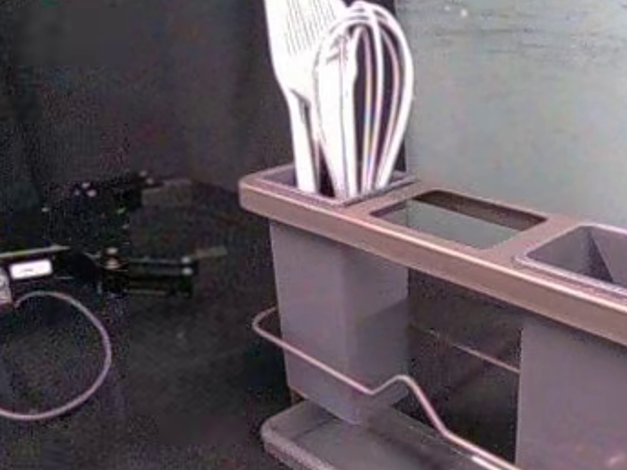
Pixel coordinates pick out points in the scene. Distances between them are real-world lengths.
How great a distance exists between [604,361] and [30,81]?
0.76 metres

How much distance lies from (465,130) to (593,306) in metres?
0.76

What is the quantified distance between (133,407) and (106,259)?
0.348 ft

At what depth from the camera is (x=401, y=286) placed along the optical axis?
35.1 cm

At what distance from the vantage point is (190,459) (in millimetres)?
412

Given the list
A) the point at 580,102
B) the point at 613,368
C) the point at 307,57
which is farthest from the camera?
the point at 580,102

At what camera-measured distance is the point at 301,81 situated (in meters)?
0.33

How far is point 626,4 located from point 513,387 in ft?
1.59

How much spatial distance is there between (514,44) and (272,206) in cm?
61.6

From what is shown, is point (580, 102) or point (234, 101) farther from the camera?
point (234, 101)

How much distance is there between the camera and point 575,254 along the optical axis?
0.27 metres

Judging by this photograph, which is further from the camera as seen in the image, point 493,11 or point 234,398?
point 493,11

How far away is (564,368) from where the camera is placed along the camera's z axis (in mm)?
246

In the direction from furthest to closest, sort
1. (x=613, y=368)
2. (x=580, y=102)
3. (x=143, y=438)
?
(x=580, y=102)
(x=143, y=438)
(x=613, y=368)

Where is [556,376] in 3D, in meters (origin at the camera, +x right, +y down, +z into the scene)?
(0.087, 0.051, 0.250)

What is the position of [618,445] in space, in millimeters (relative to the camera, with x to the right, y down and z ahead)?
(105, 72, 237)

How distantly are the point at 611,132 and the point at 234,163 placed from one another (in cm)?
47.9

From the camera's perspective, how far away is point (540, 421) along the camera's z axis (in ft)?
0.86

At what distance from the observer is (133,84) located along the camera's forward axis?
2.926 feet

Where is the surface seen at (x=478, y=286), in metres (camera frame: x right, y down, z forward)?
(0.059, 0.019, 0.254)

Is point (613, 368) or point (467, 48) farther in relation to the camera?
point (467, 48)

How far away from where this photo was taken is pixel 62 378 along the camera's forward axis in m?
0.51

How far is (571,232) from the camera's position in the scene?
26.7 cm
